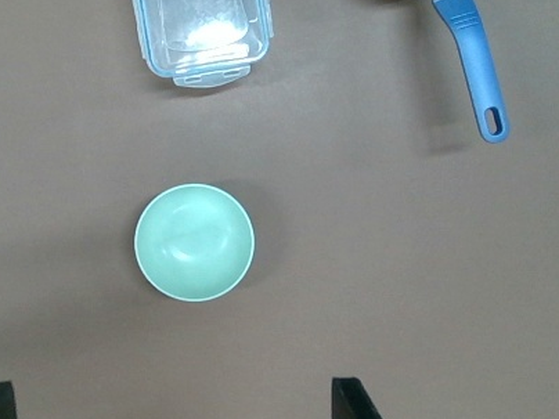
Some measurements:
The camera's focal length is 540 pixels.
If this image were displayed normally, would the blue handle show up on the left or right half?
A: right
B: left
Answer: A
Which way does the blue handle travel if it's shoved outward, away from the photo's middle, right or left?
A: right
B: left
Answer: A
